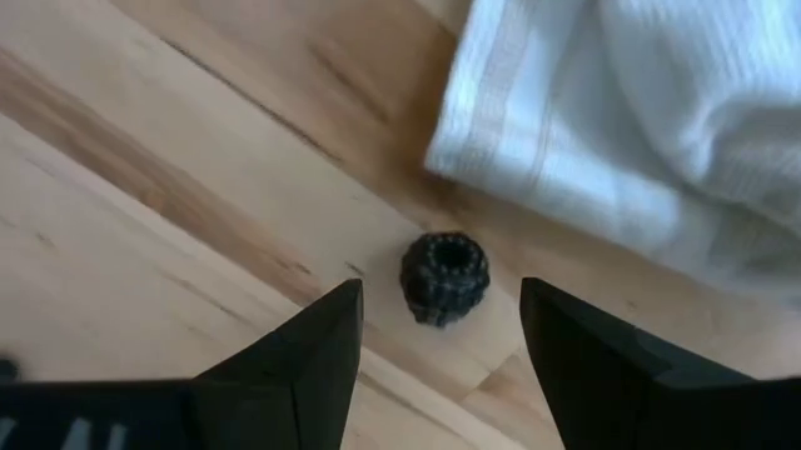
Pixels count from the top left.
Q1. What's the actual width across the small dark bumpy toy berry @ column 443, row 266 (cm)?
A1. 2.3

Q2. camera to the small dark bumpy toy berry @ column 443, row 266 distance pls
Use cm.
A2. 9.9

Q3. The white checked cloth — depth (cm)?
A3. 9.1

